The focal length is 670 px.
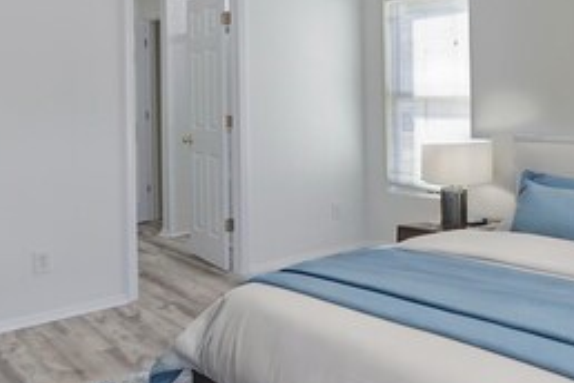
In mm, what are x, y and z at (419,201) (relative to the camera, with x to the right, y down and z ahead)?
(1014, 72, 5014)

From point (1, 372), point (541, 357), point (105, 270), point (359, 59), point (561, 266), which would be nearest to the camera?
point (541, 357)

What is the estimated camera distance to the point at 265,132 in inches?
199

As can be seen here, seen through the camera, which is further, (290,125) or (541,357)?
(290,125)

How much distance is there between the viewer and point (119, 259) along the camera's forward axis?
4.59 metres

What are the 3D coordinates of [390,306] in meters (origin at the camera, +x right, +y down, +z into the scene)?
(0.37, 0.39, 2.34)

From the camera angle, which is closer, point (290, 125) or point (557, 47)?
point (557, 47)

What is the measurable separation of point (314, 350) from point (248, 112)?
9.65 feet

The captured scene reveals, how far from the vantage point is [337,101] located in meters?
5.34

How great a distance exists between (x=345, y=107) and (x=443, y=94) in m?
0.93

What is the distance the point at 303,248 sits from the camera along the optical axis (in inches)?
211

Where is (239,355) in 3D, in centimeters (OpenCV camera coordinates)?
(-15, 57, 257)

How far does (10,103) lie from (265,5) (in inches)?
71.3

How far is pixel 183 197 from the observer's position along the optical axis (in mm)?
6461

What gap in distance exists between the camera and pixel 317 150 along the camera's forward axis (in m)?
5.30

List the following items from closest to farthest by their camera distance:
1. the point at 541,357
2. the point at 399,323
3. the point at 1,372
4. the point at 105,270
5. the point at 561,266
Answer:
the point at 541,357 → the point at 399,323 → the point at 561,266 → the point at 1,372 → the point at 105,270

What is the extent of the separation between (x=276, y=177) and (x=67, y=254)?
4.92 ft

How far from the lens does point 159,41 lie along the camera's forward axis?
268 inches

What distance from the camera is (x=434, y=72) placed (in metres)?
4.80

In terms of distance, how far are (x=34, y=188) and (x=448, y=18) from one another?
288 cm

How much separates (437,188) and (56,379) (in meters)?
2.70

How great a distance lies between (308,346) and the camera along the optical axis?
2.27m
